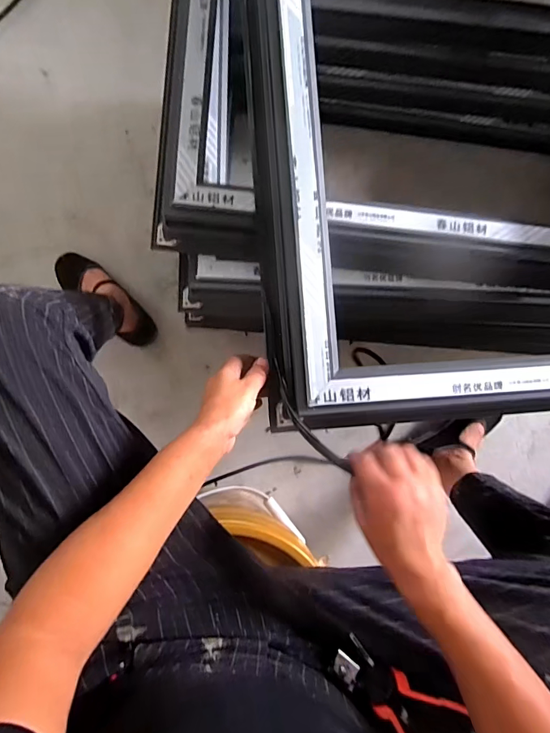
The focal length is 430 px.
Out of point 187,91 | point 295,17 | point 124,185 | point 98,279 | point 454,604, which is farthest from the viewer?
point 124,185

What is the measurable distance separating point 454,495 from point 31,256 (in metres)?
0.983

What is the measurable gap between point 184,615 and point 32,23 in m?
1.201

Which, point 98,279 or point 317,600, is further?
point 98,279

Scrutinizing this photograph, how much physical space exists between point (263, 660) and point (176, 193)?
52.1cm

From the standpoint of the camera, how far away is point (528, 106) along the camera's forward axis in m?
0.907

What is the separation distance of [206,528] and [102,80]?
97.9cm

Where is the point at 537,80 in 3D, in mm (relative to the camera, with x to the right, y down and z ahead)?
(491, -535, 853)

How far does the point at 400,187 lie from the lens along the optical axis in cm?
110.1

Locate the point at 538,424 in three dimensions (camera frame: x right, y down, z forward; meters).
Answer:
(0.613, 0.138, 1.025)

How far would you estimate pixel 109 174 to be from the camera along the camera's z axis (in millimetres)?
931

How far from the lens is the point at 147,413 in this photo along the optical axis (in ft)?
3.065

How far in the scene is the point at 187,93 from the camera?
556 millimetres

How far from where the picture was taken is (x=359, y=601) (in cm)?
46.8

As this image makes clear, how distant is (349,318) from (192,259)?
39.3 centimetres

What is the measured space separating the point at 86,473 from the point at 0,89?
3.025ft

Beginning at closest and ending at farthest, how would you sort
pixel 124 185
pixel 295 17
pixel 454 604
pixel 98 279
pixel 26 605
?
pixel 26 605, pixel 454 604, pixel 295 17, pixel 98 279, pixel 124 185

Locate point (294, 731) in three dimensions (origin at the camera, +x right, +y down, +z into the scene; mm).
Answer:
(14, 266, 304)

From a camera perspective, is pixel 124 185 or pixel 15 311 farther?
pixel 124 185

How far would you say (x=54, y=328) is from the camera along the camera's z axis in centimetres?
44.2

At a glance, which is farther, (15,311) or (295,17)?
(295,17)

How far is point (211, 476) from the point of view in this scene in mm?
889

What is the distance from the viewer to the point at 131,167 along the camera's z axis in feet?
3.086
